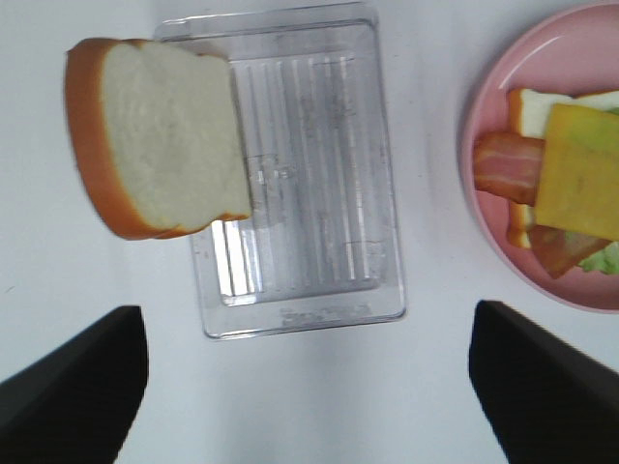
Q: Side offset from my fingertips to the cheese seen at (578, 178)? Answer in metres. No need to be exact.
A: The sideways correction needed to align the end effector with the cheese seen at (578, 178) is 0.18 metres to the right.
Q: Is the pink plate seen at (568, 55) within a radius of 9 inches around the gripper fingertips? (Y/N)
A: N
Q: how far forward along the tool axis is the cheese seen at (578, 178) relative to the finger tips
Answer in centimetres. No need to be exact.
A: The remaining forward travel before the fingers are even with the cheese seen at (578, 178) is 20 centimetres.
